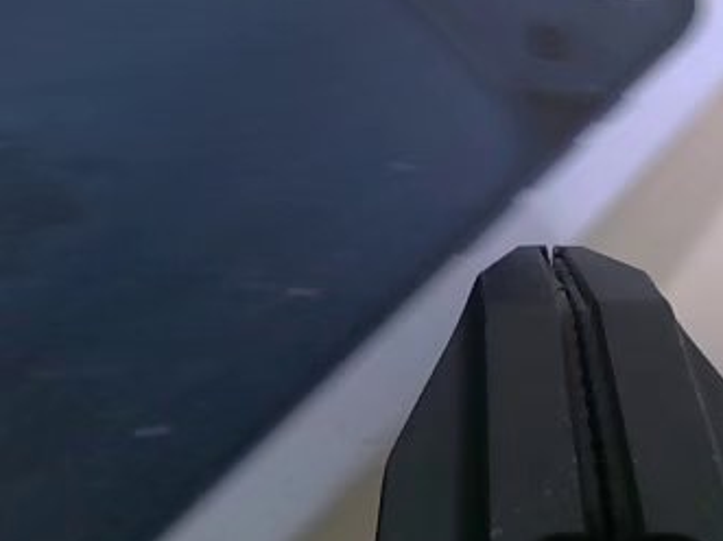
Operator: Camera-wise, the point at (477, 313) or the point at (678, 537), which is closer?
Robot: the point at (678, 537)
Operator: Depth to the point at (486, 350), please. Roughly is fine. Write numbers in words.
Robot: three inches
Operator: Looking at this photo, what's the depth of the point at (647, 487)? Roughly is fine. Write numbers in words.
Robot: two inches
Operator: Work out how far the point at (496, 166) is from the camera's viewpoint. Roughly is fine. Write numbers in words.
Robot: four inches
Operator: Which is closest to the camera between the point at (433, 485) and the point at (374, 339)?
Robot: the point at (433, 485)
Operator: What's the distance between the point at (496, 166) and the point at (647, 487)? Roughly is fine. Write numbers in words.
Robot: two inches
